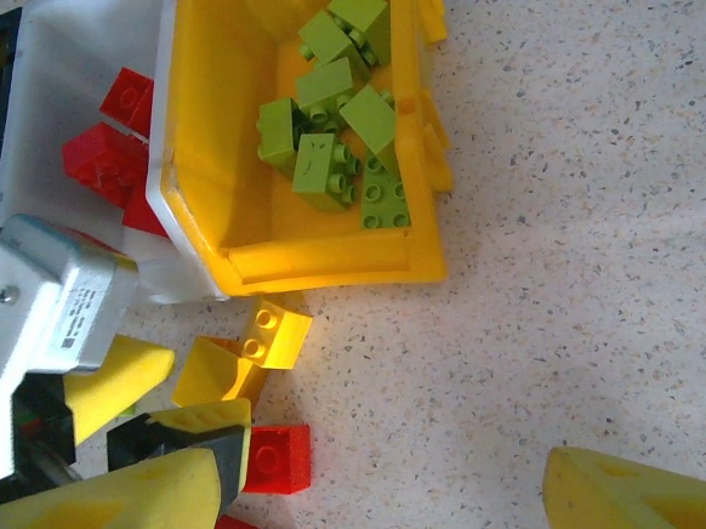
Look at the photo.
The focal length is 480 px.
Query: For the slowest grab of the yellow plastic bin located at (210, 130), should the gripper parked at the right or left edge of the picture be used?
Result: right
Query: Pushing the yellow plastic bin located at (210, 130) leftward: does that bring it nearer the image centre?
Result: no
